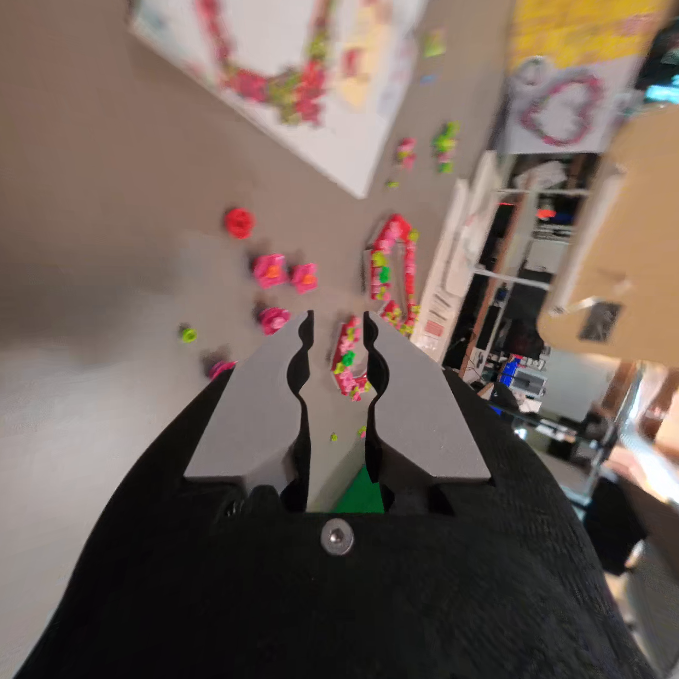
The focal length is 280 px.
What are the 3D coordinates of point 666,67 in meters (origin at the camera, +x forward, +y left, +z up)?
(2.960, -3.397, 2.827)

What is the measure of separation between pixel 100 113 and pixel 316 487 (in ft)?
1.17

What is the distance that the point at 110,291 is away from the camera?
127mm

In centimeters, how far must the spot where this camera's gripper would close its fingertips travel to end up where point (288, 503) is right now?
23.2

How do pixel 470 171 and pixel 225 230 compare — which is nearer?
pixel 225 230

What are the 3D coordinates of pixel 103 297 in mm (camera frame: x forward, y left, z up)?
(126, 105, 19)

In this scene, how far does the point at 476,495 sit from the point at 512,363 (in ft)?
13.17

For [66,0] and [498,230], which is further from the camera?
[498,230]

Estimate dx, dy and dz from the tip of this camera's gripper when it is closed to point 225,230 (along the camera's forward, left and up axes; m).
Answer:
(0.007, 0.063, 0.048)

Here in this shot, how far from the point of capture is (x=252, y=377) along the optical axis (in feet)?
0.30

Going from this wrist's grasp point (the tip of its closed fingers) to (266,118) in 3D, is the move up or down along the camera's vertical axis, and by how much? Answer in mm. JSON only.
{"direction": "up", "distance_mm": 107}

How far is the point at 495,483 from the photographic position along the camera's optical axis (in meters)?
0.06

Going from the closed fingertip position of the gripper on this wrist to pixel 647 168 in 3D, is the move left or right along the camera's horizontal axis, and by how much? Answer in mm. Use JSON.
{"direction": "right", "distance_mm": 399}

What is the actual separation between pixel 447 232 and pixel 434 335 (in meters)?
0.19

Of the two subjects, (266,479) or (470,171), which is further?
(470,171)

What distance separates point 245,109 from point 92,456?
7.54 inches

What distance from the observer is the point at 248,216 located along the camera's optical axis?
16.3 centimetres

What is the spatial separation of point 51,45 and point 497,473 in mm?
184

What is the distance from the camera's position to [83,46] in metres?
0.10

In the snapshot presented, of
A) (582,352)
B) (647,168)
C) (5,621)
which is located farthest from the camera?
(582,352)

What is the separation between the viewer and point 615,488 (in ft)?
1.57

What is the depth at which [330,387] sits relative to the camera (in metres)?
0.30

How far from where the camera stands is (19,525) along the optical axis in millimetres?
127

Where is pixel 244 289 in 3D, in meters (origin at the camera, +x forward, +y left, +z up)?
(0.182, 0.061, 0.032)

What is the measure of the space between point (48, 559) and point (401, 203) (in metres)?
0.36

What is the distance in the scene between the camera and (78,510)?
144 mm

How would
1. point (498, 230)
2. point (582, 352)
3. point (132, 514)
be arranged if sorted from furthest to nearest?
point (498, 230)
point (582, 352)
point (132, 514)
